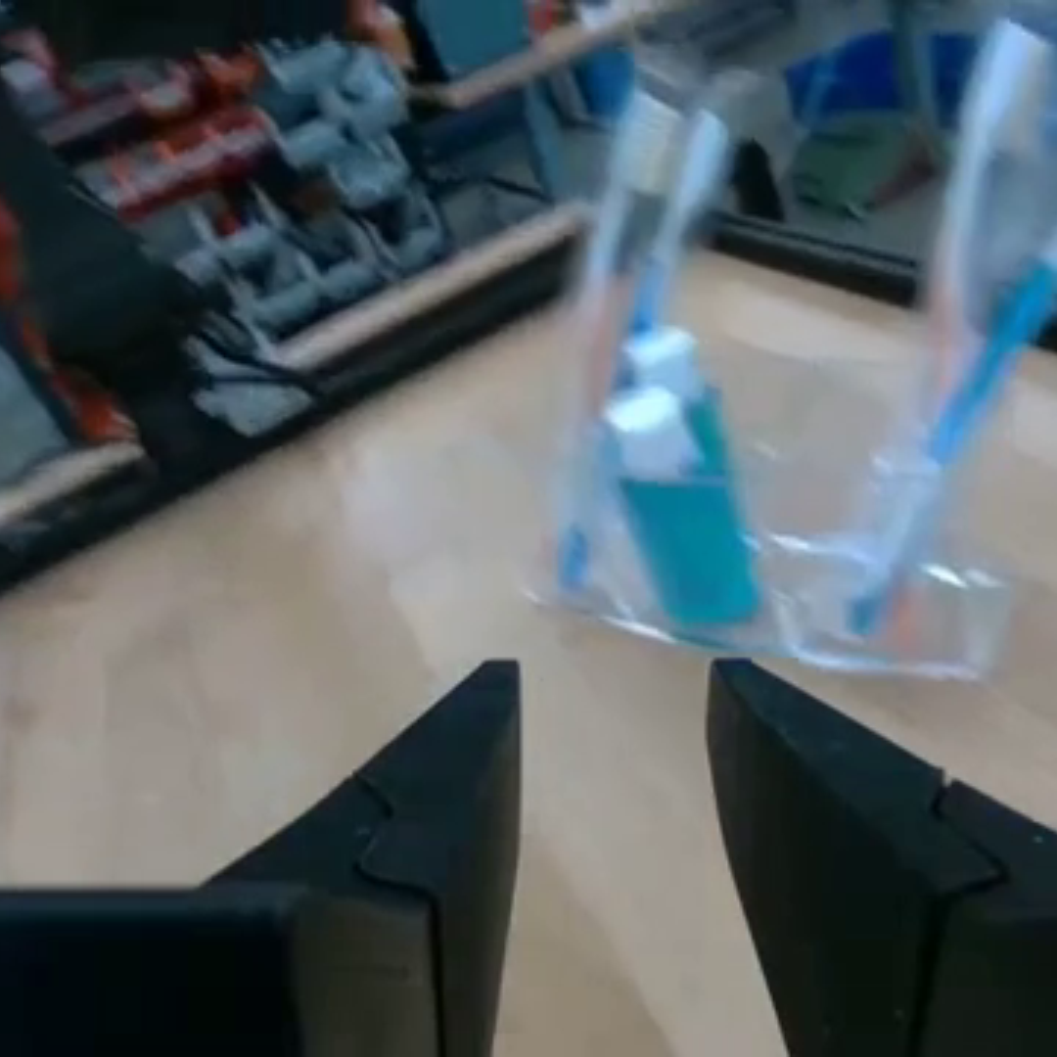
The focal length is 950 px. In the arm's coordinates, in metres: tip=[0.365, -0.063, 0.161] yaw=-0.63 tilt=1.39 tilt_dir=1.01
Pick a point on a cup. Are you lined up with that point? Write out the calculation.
Cup: pixel (685, 550)
Spot straight below the gripper: below the picture
Error right in the picture ≈ 0.005 m
Error up in the picture ≈ 0.195 m
Picture right, in the arm's axes = (cos(yaw), sin(yaw)) = (cos(-0.63), sin(-0.63)) = (0.808, -0.589)
Picture up, in the arm's axes = (-sin(yaw), cos(yaw)) = (0.589, 0.808)
Move = error right × picture right + error up × picture up = 0.005 × (0.808, -0.589) + 0.195 × (0.589, 0.808) = (0.119, 0.155) m
Goal = tip + move = (0.365, -0.063) + (0.119, 0.155) = (0.484, 0.092) m
Length of the move = √(0.119² + 0.155²) = 0.195 m
Lined up (within 0.02 m)? 0.195 ≥ 0.02, so no
